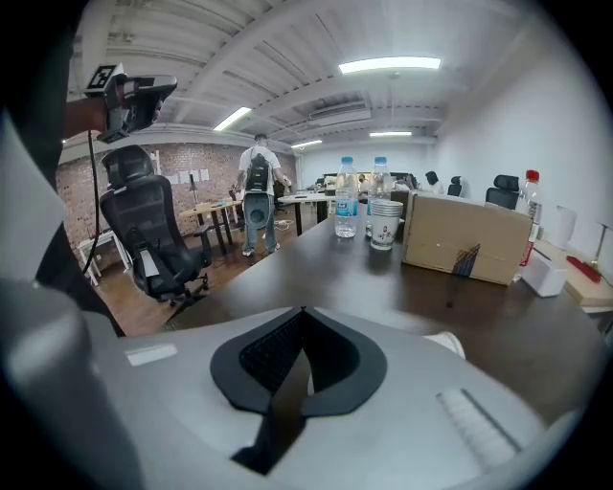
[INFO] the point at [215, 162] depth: 3114 mm
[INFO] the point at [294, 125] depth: 3447 mm
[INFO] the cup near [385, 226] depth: 290 mm
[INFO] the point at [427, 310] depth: 145 mm
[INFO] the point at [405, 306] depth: 160 mm
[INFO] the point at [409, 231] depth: 226 mm
